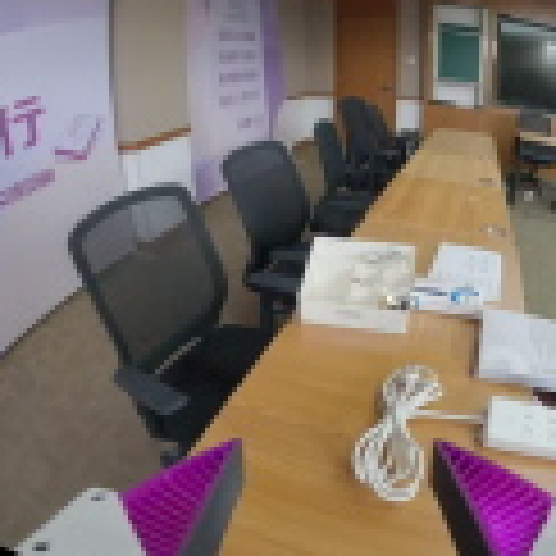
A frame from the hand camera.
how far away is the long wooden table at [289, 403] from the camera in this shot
Maybe 61.5 cm.
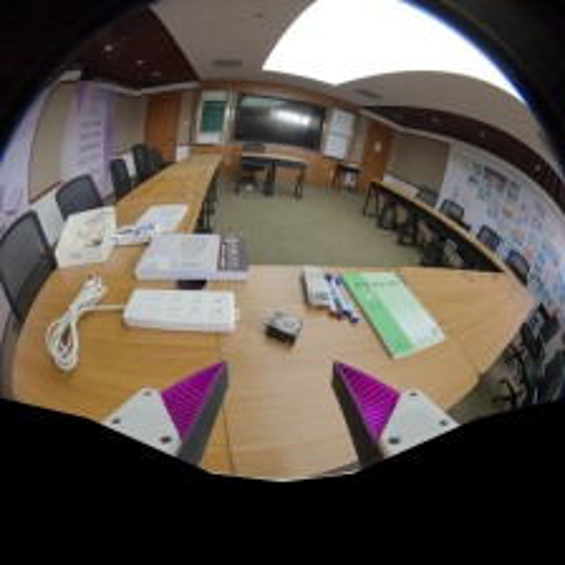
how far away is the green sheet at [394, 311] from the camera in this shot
Maybe 49.7 cm.
